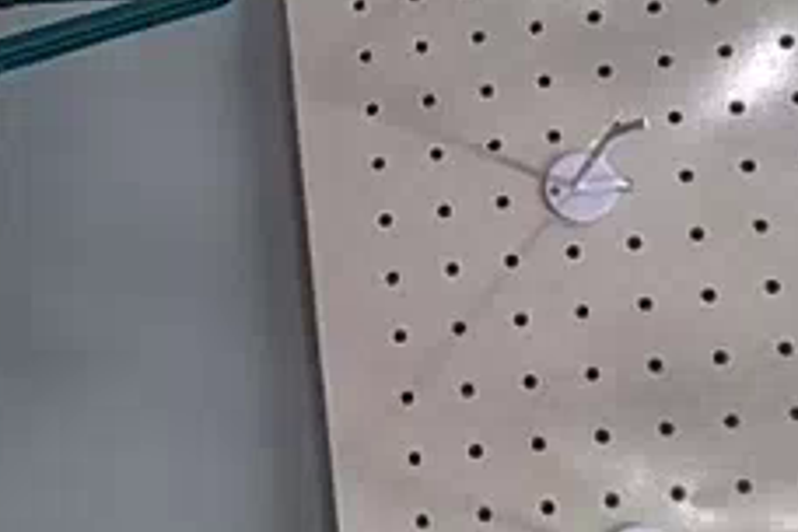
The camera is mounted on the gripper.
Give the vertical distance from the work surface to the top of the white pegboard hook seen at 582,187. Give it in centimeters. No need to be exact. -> 8 centimeters.
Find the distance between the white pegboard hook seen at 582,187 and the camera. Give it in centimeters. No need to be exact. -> 36 centimeters.
